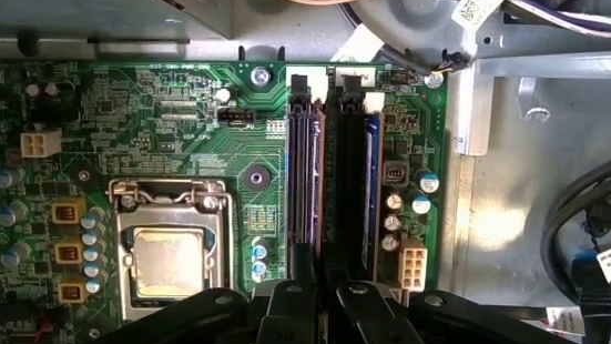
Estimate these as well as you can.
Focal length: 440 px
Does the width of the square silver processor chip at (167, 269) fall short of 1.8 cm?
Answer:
No
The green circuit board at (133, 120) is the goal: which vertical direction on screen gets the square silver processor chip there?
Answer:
Up
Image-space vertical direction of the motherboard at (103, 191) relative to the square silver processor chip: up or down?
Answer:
Up
